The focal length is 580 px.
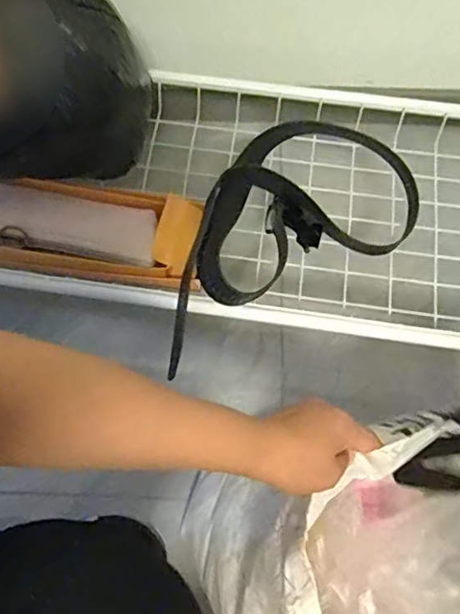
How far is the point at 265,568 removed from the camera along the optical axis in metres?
0.49

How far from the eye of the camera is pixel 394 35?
2.939ft

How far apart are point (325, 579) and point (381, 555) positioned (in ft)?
0.20

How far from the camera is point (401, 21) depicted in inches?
34.76

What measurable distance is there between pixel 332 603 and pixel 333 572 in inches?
1.06

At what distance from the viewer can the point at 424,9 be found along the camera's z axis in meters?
0.87

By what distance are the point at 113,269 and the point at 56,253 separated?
0.06 meters

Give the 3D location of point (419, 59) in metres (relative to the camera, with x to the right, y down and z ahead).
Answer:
(0.299, -0.392, 0.925)

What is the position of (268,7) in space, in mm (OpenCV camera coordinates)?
(53, -419, 811)

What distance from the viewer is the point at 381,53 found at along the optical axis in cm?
91.4

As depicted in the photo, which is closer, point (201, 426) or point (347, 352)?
point (201, 426)

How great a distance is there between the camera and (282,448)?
424mm

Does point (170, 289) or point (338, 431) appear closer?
point (338, 431)

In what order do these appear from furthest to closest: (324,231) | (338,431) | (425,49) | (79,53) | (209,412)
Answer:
1. (425,49)
2. (324,231)
3. (79,53)
4. (338,431)
5. (209,412)

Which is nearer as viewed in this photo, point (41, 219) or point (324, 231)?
point (41, 219)

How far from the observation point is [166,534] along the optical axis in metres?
0.71

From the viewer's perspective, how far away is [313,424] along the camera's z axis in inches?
17.30

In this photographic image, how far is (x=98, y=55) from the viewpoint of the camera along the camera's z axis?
56.1 centimetres

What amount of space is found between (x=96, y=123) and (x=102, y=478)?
16.25 inches

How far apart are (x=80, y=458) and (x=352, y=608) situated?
33.3cm

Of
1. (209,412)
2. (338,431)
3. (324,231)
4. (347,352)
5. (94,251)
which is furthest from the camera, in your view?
(347,352)

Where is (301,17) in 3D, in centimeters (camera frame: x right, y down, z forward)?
(10.3, -41.9, 84.1)

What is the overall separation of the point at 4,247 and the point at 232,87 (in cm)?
34.4
